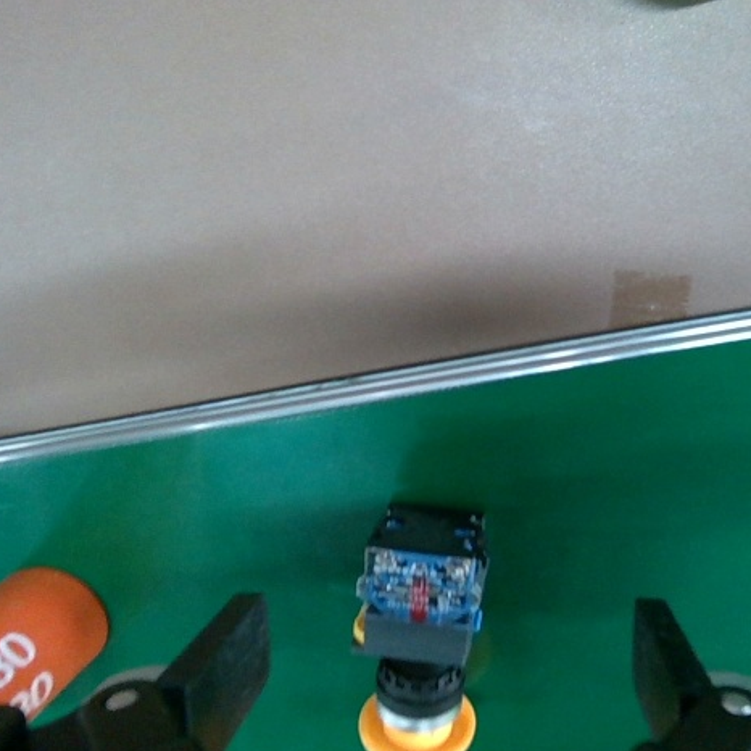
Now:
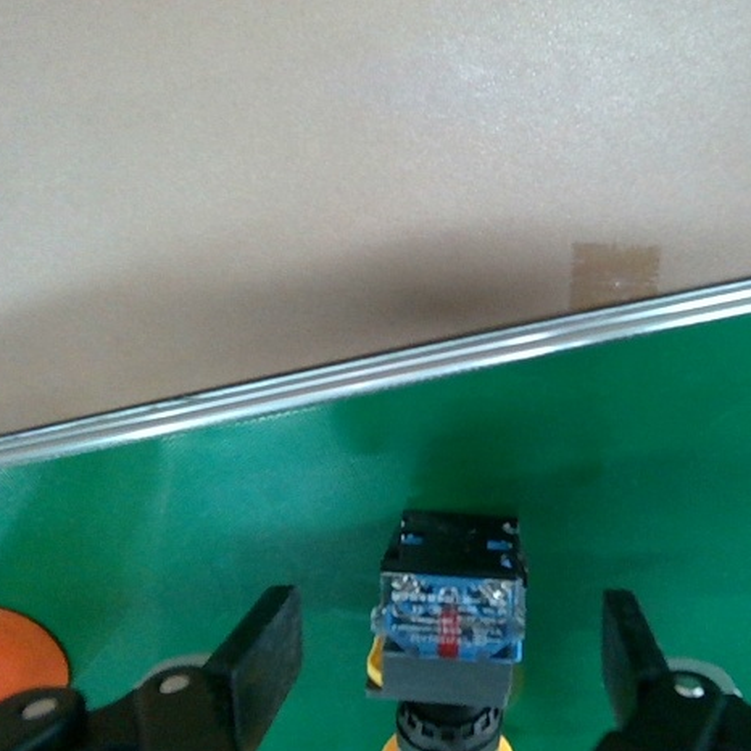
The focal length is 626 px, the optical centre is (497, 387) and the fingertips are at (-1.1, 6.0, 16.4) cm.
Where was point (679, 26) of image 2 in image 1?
[713, 90]
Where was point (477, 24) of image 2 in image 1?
[541, 85]
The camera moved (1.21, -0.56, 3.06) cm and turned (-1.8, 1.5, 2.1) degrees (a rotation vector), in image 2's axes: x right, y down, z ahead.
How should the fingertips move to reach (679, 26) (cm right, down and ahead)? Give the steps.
Match in image 1: (713, 90)
Lens distortion: small
Corrected for the turn = (713, 90) rotated by (1.8, -1.5, -2.1) degrees = (687, 61)
Parallax in y = 61 - 26 = 35 px
Pixels from centre = 61 - 387 = -326 px
Depth = (focal length * move down - pixels from centre * move ahead) / parallax = (626 * (-0.56) - (-326) * 3.06) / 35 = (-350.56 - (-997.56)) / 35 = 647 / 35 = 18.5 cm
Right of the camera = (x - centre x) * depth / focal length = (679 - 497) * 18.5 / 626 = 5.4 cm
Down from the camera = (y - centre y) * depth / focal length = (26 - 387) * 18.5 / 626 = -10.7 cm
From the fingertips = (right, down, depth) - fingertips = (5.4, -10.7, 18.5) - (-1.1, 6.0, 16.4) = (6.5, -16.7, 2.1) cm
Is that point where the fingertips would close? no
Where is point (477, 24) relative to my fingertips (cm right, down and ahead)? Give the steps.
Match in image 1: (541, 85)
Lens distortion: small
Corrected for the turn = (541, 85) rotated by (1.8, -1.5, -2.1) degrees = (514, 60)
Parallax in x = 514 - 477 = 37 px
Pixels from centre = 514 - 497 = 17 px
Depth = (focal length * move right - pixels from centre * move ahead) / parallax = (626 * 1.21 - 17 * 3.06) / 37 = (757.46 - 52.02) / 37 = 705.44 / 37 = 19.1 cm
Right of the camera = (x - centre x) * depth / focal length = (477 - 497) * 19.1 / 626 = -0.6 cm
Down from the camera = (y - centre y) * depth / focal length = (24 - 387) * 19.1 / 626 = -11.1 cm
From the fingertips = (right, down, depth) - fingertips = (-0.6, -11.1, 19.1) - (-1.1, 6.0, 16.4) = (0.5, -17.1, 2.7) cm
Is that point where the fingertips would close? no
